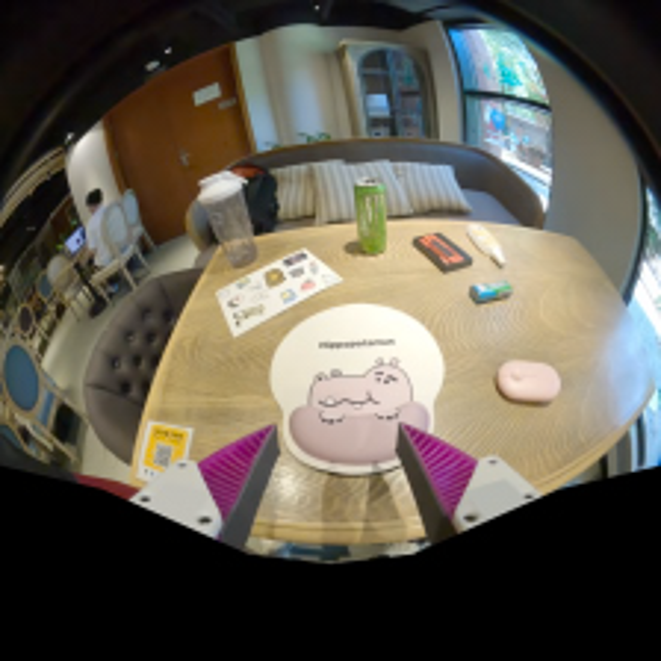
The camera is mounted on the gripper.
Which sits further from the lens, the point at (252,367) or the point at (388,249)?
the point at (388,249)
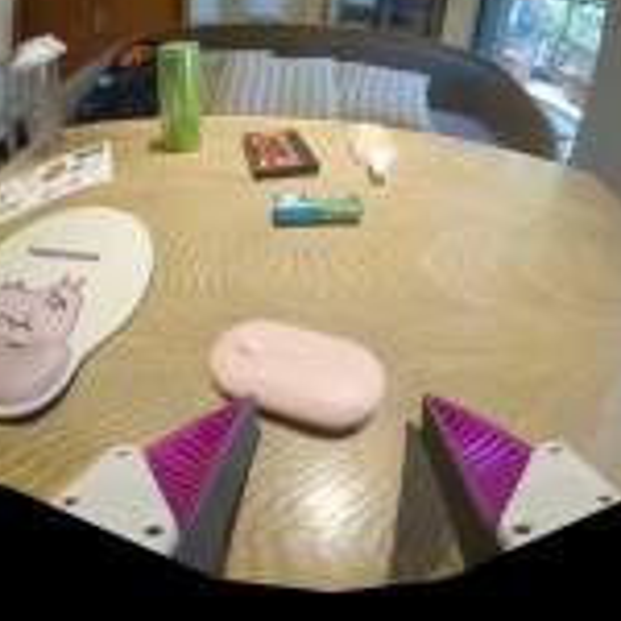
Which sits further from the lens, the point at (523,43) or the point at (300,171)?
the point at (523,43)
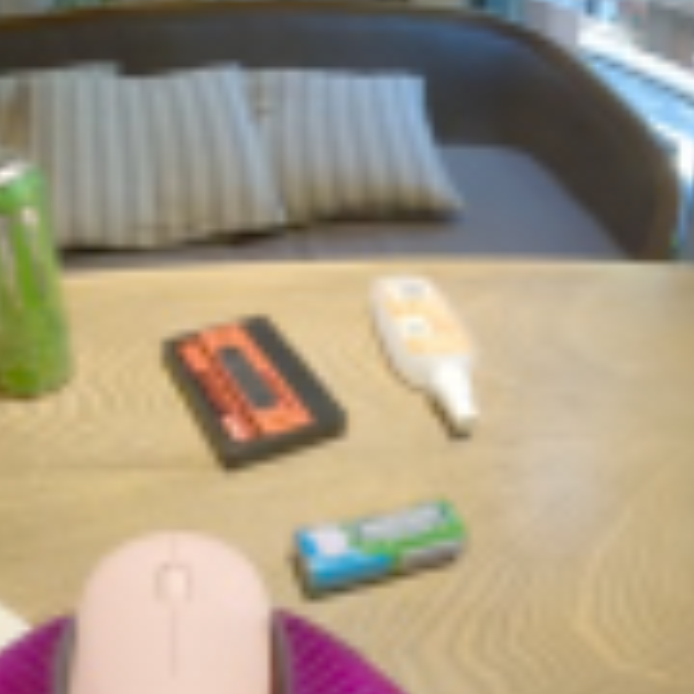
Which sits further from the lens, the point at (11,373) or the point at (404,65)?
the point at (404,65)
